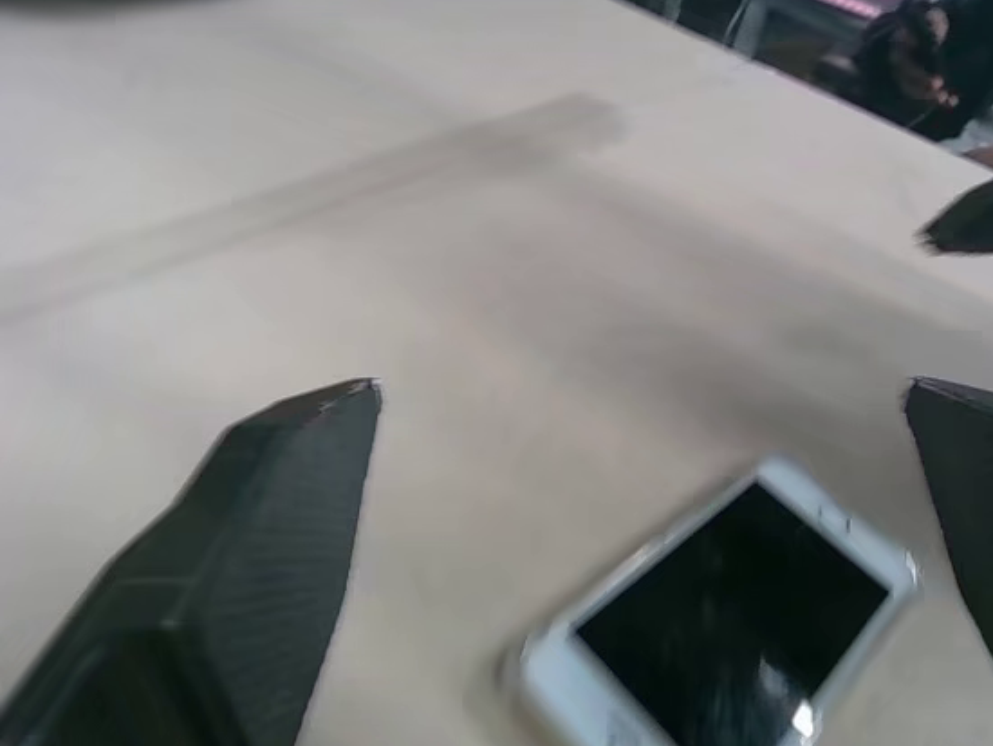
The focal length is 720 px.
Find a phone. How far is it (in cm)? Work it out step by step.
Location: (724, 640)
Edge pixels: (648, 542), (812, 744)
Span in pixels = √((812 − 648)² + (744 − 542)²) = 260 px
Real span ≈ 6.2 cm
Depth = focal length × real span ÷ span in pixels = 720 × 6.2 ÷ 260 = 17.2 cm
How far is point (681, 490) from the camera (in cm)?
21.9
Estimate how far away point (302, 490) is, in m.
0.073
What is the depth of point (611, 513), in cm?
20.5
